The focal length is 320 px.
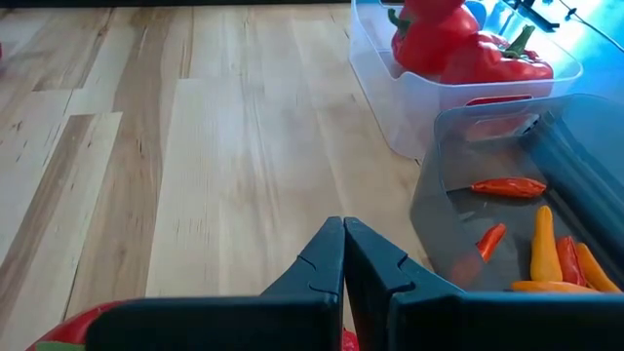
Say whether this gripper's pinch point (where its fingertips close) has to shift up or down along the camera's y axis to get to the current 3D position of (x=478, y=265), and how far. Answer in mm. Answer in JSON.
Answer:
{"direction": "down", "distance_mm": 26}

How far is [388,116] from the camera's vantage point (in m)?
0.26

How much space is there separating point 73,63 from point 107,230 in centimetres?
22.7

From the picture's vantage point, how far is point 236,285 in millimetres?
198

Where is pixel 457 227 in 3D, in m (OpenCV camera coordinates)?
(0.077, 0.027, 0.174)

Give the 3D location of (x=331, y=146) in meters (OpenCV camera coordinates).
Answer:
(0.011, -0.027, 0.280)

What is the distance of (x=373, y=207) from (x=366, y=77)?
0.448ft

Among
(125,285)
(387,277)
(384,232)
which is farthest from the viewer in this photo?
(384,232)

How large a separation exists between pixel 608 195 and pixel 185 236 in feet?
0.98

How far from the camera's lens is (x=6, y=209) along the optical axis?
221 millimetres

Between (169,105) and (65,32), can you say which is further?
(65,32)

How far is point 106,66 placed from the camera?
333mm

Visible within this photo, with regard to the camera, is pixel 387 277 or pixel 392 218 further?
pixel 392 218

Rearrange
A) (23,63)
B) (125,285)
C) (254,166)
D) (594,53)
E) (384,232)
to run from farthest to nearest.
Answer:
1. (594,53)
2. (23,63)
3. (254,166)
4. (384,232)
5. (125,285)

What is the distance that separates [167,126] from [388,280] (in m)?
0.27

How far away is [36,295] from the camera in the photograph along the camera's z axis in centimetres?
18.6

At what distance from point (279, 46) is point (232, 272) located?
28.2cm

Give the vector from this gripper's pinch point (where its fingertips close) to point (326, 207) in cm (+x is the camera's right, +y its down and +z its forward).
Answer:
(-0.5, 0.4, 13.1)

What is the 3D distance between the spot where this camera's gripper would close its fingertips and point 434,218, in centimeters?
11.2

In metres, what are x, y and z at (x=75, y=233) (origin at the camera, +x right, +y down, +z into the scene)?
(-0.164, 0.038, 0.213)

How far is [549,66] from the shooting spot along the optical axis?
23.6 cm

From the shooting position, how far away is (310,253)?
0.08m

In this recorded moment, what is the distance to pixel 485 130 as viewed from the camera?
21.8 centimetres

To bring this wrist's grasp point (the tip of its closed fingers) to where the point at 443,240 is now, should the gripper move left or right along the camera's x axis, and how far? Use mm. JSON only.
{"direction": "right", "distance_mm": 66}

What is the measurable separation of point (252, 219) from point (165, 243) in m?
0.06

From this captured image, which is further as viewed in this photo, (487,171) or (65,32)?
(65,32)

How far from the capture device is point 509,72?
230 millimetres
